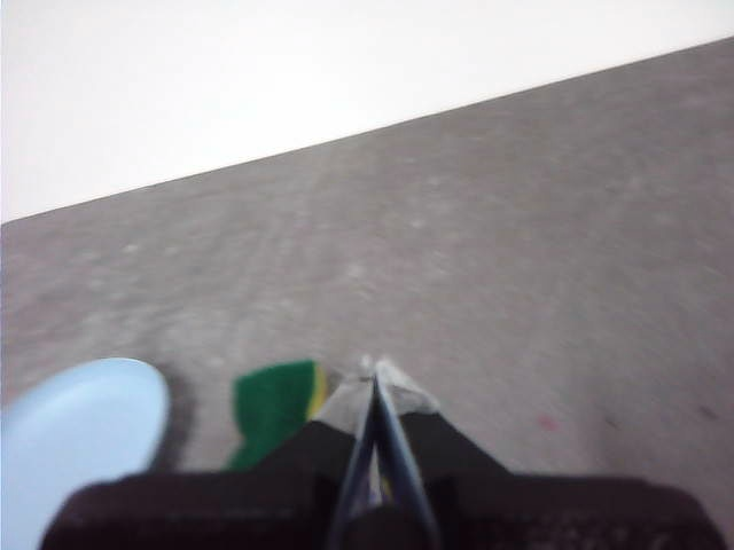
depth at the plate at (78, 426): 17.9 in
depth at the surface at (403, 460): 3.4 in
depth at the sponge at (273, 409): 14.2 in
depth at the surface at (460, 85): 28.8 in
depth at the surface at (174, 460): 15.7 in
depth at the surface at (489, 321): 16.1 in
depth of the surface at (78, 319): 24.1 in
measured depth of the surface at (626, 186): 19.2 in
